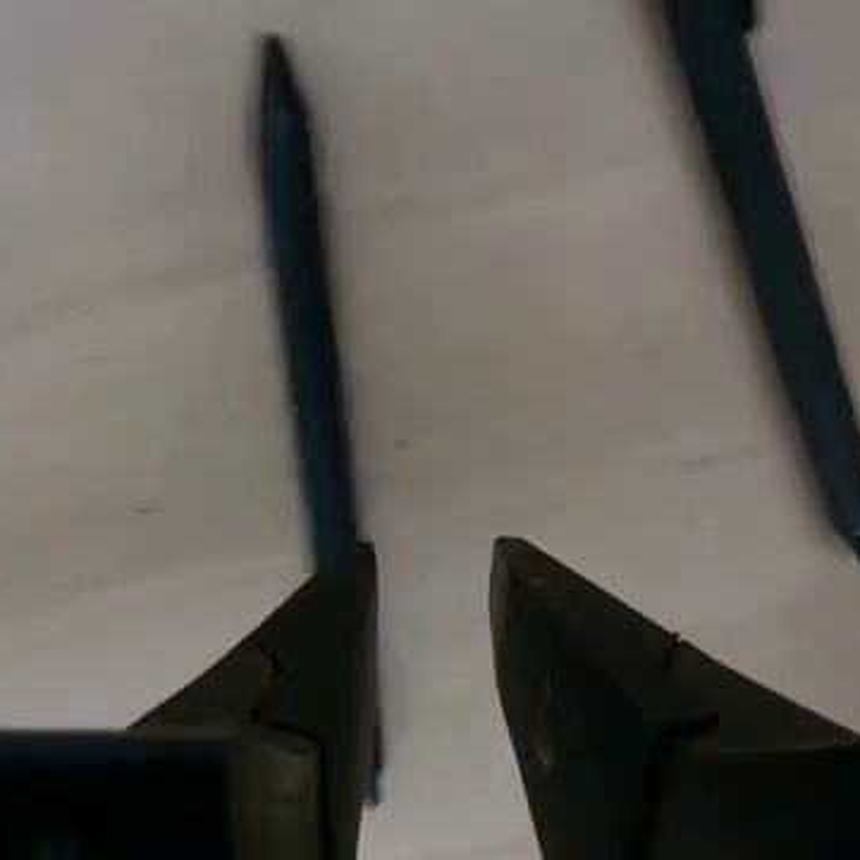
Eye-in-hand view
I need to line up with the black pen located at <748, 182>. How far sideways? In inches, please.
right by 2.3 inches
Camera frame question: should the TCP go up or down to point at the black pen located at <748, 182>?
up
From the fingertips, how far forward (along the gripper axis) is the black pen located at <748, 182>? In inches, please.
roughly 1.6 inches
